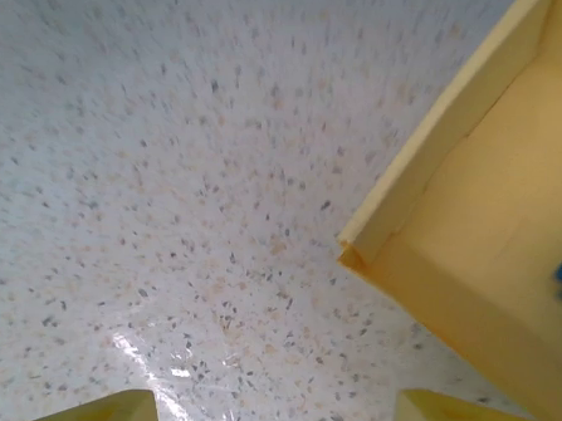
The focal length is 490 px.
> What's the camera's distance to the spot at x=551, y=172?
The spot at x=551, y=172 is at a depth of 17.1 cm.
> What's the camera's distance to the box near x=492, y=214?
The box near x=492, y=214 is at a depth of 17.3 cm.
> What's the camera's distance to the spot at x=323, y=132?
The spot at x=323, y=132 is at a depth of 19.6 cm.
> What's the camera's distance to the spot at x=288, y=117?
The spot at x=288, y=117 is at a depth of 20.2 cm.
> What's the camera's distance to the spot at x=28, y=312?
The spot at x=28, y=312 is at a depth of 21.1 cm.
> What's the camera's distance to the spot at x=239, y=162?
The spot at x=239, y=162 is at a depth of 20.2 cm.
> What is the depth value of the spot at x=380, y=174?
The spot at x=380, y=174 lies at roughly 18.7 cm from the camera.
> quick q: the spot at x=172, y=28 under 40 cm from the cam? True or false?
true
